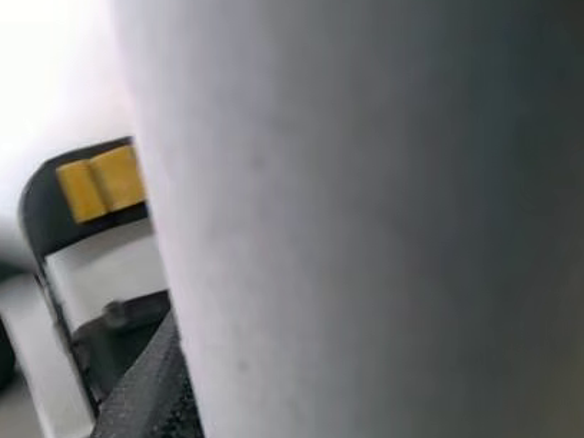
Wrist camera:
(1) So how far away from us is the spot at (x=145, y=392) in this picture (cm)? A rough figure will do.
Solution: about 7 centimetres
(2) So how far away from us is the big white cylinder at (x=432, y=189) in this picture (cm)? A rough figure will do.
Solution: about 5 centimetres
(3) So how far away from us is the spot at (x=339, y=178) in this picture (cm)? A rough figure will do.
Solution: about 5 centimetres
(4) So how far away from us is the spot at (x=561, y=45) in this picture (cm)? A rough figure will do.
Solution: about 4 centimetres
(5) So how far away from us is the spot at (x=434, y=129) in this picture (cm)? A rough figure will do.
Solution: about 5 centimetres
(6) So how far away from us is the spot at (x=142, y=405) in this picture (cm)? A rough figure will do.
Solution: about 7 centimetres
